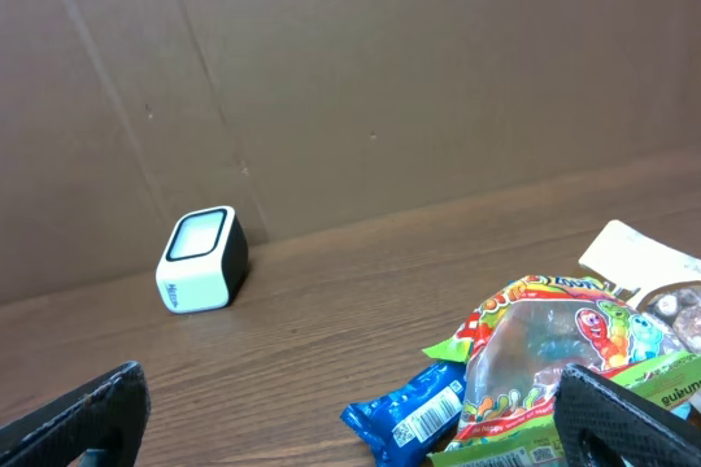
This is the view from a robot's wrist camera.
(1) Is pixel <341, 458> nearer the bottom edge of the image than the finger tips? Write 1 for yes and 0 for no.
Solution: 1.
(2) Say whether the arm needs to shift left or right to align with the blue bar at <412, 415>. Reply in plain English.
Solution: Relative to the end effector, the blue bar at <412, 415> falls on the right.
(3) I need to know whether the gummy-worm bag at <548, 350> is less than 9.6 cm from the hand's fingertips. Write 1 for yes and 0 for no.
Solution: 0
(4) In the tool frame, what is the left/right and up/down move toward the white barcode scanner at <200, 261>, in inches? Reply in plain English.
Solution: The in-plane displacement from the gripper axis to the white barcode scanner at <200, 261> amounts to 7.0 in left and 6.6 in down.
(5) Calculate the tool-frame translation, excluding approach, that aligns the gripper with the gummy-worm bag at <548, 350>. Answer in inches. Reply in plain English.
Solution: To center the gummy-worm bag at <548, 350> on the tool axis, the gripper moves 4.4 in right and 3.5 in down.
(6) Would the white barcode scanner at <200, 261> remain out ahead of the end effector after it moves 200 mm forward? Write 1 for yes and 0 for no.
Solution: 1
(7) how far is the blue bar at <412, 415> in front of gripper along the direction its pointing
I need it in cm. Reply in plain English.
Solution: Projected onto the approach axis, the distance from the fingertips to the blue bar at <412, 415> comes to 11.7 cm.
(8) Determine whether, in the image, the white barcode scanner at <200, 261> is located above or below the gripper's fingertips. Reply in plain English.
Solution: The white barcode scanner at <200, 261> appears above the gripper's fingertips in the image.
